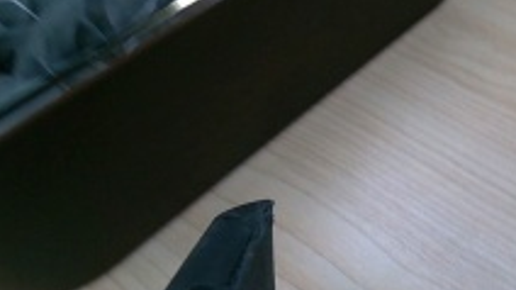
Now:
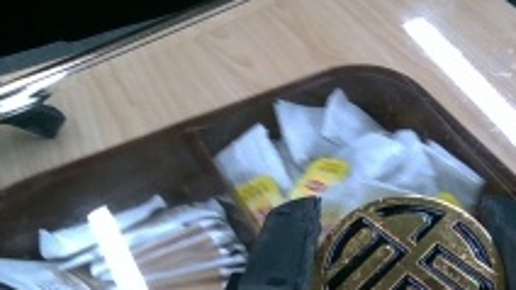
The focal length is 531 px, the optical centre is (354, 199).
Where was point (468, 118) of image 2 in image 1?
out of view
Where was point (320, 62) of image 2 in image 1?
out of view
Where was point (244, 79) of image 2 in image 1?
out of view
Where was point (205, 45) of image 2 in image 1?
out of view
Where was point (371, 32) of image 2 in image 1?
out of view
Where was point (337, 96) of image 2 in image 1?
out of view
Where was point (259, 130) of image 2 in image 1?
out of view
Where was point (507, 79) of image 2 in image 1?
out of view
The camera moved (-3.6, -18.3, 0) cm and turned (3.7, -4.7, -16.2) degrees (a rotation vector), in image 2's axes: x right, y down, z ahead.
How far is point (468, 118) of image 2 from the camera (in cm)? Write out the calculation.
In image 1: out of view, so can't triangulate
Depth by eye ≈ 39.1 cm
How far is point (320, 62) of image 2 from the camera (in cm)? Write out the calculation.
In image 1: out of view, so can't triangulate
Depth by eye ≈ 43.2 cm
